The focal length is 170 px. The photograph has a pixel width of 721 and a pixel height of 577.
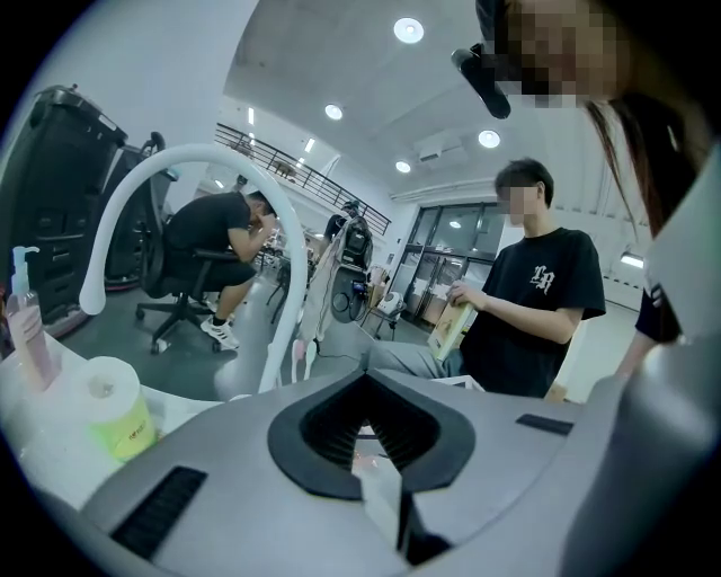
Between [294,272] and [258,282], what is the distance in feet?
10.573

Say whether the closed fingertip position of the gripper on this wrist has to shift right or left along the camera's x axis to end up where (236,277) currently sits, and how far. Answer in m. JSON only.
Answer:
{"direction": "left", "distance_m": 0.700}

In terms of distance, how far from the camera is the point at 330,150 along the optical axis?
4.884 metres

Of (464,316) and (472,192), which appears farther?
(472,192)

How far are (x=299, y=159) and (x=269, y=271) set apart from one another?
12.593 feet

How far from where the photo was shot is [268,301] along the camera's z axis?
2.021 metres

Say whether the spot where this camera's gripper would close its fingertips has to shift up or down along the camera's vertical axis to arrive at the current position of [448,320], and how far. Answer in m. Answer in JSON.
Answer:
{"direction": "down", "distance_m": 0.075}

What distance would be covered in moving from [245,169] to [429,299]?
5.432 meters

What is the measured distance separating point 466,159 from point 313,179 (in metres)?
4.747

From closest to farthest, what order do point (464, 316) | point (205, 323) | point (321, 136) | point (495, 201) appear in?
point (464, 316), point (205, 323), point (495, 201), point (321, 136)

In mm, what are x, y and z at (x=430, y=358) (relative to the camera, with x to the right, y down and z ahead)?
(248, 262, 559)

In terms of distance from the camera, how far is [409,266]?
5.977m

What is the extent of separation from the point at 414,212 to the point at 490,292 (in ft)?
21.000

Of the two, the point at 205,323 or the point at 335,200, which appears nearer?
the point at 205,323

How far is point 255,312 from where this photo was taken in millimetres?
1671

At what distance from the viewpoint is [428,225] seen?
5.797 metres

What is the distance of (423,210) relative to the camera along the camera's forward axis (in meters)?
6.197

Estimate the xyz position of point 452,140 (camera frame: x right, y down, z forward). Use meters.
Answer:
(2.365, -3.819, 3.307)

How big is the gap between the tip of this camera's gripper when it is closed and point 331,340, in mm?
1897

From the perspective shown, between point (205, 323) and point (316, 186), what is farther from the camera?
point (316, 186)

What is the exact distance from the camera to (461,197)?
4.497 metres

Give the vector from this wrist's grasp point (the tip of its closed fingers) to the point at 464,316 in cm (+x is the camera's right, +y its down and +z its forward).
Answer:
(34.1, 4.9, 41.1)

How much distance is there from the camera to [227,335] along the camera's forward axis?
2.916 ft

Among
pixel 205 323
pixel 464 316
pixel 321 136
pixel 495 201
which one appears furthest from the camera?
pixel 321 136

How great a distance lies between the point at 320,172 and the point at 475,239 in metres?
5.417

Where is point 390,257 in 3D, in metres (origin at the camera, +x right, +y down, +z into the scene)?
(1.117, -1.121, 6.539)

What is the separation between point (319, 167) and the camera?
198.06 inches
